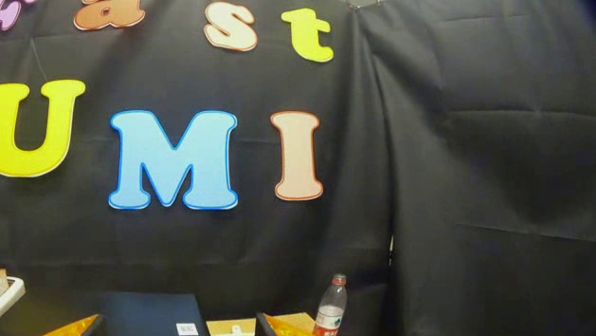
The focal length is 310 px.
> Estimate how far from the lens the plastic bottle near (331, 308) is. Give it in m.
0.615 metres
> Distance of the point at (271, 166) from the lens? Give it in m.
0.895 metres
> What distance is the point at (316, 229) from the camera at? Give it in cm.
95.4 centimetres
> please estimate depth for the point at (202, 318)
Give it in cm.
41.2 centimetres
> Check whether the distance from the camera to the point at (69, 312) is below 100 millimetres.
nope
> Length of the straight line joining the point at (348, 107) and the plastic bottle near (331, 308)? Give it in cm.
71.3 centimetres
